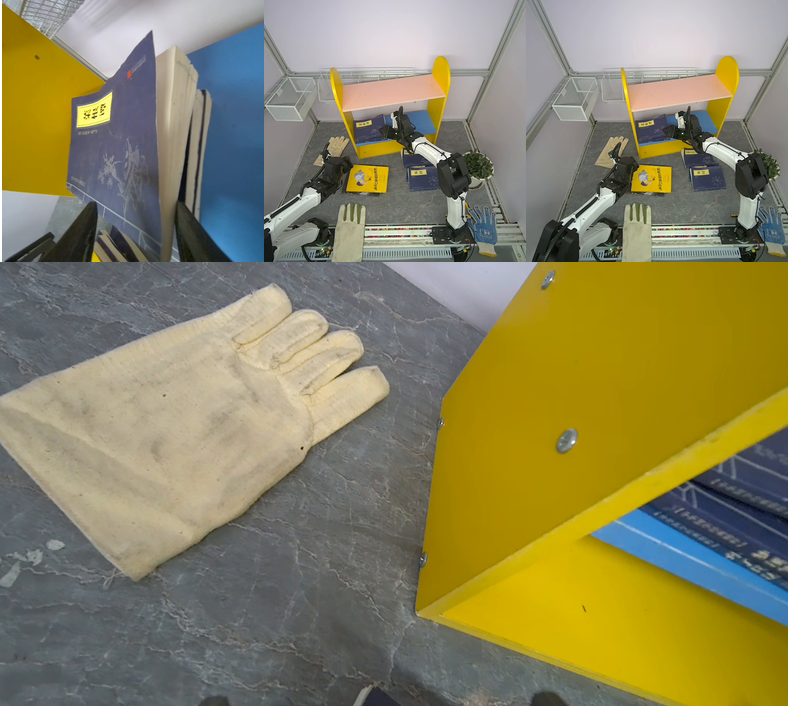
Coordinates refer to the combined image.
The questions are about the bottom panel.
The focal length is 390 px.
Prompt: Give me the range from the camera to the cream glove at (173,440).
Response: About 24.3 centimetres

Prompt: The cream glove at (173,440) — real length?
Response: About 23.1 centimetres

